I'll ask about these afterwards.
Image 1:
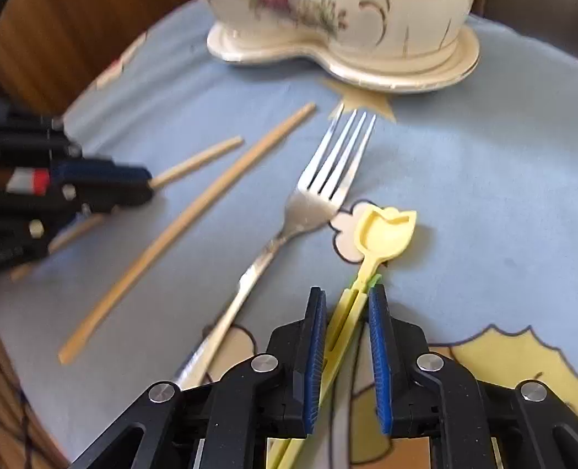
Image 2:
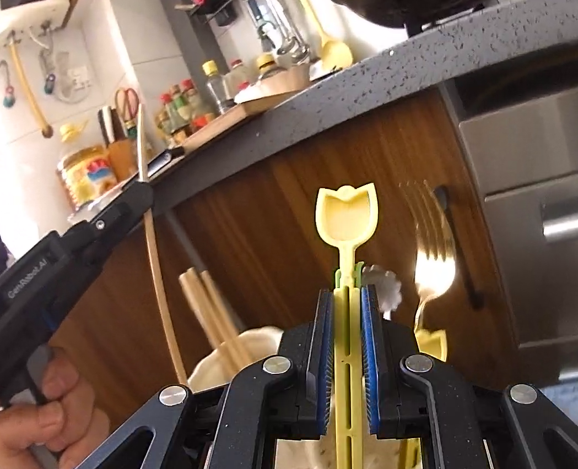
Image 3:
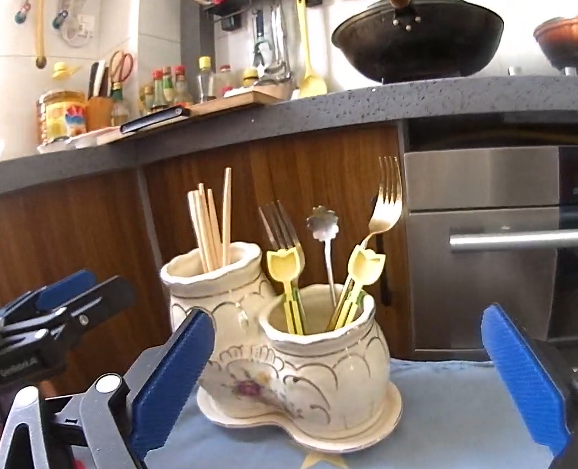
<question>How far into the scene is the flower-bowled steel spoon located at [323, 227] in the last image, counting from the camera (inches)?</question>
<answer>10.9 inches</answer>
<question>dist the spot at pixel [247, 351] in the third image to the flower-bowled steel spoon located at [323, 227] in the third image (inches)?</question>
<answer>4.6 inches</answer>
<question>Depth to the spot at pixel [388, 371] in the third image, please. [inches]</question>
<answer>8.7 inches</answer>
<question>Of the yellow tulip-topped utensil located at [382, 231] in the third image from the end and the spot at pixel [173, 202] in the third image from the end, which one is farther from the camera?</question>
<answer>the spot at pixel [173, 202] in the third image from the end</answer>
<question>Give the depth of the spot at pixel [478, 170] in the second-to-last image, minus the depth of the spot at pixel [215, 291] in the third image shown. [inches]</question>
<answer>1.6 inches</answer>
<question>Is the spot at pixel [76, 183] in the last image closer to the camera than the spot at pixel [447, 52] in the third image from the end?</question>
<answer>no</answer>
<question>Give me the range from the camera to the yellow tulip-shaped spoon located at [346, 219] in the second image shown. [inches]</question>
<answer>5.1 inches</answer>
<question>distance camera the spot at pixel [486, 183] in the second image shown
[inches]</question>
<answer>10.7 inches</answer>
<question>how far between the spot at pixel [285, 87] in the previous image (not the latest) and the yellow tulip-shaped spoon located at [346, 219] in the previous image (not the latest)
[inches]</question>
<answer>19.1 inches</answer>
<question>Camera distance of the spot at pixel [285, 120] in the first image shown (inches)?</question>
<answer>7.2 inches</answer>
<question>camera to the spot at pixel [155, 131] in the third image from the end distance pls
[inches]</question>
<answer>8.1 inches</answer>
